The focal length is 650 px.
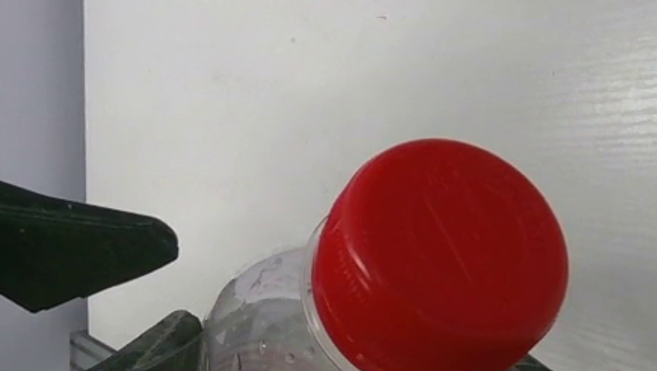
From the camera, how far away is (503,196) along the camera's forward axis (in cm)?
8.7

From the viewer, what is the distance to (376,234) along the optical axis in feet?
0.27

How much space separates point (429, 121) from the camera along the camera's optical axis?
0.38m

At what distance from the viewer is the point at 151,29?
652mm

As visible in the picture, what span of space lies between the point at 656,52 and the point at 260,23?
305mm

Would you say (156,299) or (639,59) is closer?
(639,59)

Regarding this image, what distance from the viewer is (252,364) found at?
0.11 meters

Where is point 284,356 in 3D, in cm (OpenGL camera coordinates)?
(-0.7, -2.9, -10.9)

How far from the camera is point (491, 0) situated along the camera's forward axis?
34.6cm

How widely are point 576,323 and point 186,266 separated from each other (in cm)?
39.0

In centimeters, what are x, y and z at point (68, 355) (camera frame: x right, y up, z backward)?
(-34.2, -22.4, -84.6)

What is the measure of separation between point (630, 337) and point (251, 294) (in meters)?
0.23

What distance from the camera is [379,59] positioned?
16.12 inches

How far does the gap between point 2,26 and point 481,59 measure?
619mm

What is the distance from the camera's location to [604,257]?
0.29m

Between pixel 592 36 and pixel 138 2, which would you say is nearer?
pixel 592 36

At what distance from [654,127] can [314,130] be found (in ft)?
0.77

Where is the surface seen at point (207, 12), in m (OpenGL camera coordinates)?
(-0.102, 0.145, -0.569)

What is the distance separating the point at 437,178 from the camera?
0.284ft

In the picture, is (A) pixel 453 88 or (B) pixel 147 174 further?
(B) pixel 147 174

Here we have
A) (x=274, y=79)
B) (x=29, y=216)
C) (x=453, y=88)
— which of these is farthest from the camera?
(x=274, y=79)

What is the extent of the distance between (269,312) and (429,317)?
0.140 ft

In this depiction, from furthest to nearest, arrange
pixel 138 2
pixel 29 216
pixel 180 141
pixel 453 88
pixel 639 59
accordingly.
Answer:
pixel 138 2 > pixel 180 141 > pixel 453 88 > pixel 639 59 > pixel 29 216
